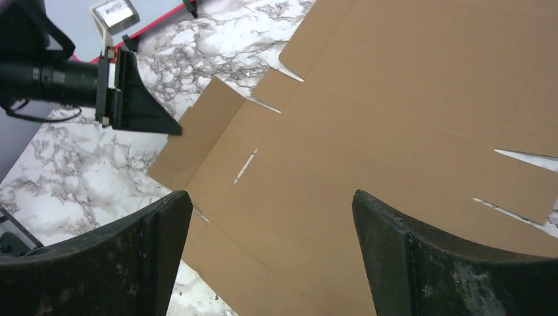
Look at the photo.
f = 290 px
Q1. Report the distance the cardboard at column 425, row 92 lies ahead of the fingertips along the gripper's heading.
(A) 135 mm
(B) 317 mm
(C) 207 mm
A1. (C) 207 mm

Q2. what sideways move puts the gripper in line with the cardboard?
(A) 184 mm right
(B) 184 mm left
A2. (A) 184 mm right

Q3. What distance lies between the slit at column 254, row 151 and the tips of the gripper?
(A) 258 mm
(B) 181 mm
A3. (A) 258 mm

